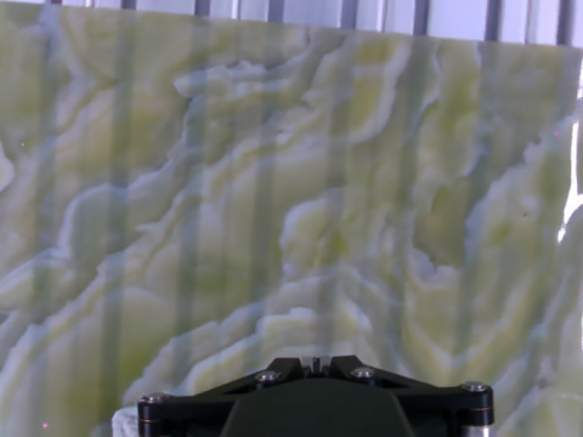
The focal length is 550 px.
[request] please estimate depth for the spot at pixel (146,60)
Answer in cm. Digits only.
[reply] 30.5
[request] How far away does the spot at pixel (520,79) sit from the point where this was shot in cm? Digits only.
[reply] 30.0
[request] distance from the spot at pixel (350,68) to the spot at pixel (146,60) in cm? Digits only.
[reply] 11.1
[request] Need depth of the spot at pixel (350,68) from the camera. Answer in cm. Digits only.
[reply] 30.3
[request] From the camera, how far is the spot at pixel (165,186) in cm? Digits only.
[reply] 31.0
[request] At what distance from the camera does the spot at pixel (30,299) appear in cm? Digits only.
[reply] 31.6
